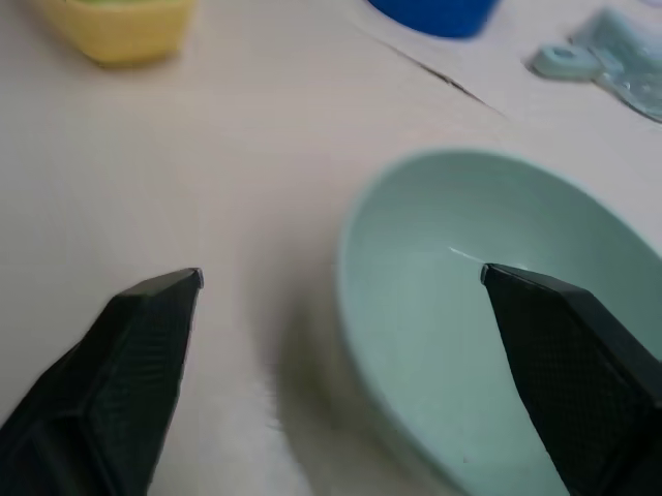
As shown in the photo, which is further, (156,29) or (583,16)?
(583,16)

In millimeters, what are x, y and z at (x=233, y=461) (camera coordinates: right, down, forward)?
(-28, 66, 125)

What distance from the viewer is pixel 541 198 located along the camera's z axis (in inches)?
6.58

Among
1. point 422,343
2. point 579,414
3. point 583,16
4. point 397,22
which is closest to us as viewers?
point 579,414

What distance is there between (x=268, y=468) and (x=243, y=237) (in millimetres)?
89

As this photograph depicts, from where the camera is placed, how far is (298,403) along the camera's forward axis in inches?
5.47

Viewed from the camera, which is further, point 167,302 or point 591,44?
point 591,44

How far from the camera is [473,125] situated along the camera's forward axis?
27.0 centimetres

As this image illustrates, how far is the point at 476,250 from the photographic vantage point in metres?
0.178

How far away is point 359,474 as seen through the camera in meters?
0.129

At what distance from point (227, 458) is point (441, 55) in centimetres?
30.8

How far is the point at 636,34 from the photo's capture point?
337 millimetres

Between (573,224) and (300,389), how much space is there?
0.129 metres

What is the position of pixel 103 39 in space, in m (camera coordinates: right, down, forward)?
(-0.095, -0.089, 0.175)

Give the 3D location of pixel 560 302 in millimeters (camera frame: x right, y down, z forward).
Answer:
(42, 10, 72)

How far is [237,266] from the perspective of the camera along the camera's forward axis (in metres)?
0.165

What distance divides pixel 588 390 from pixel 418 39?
0.313 meters

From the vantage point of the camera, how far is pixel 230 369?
0.140m

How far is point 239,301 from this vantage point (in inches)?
6.15

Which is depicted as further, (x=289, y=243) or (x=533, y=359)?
(x=289, y=243)

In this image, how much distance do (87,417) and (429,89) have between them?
28.5cm

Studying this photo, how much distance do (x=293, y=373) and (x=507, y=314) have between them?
80 millimetres

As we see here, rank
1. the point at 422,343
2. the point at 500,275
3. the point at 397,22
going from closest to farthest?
the point at 500,275 → the point at 422,343 → the point at 397,22
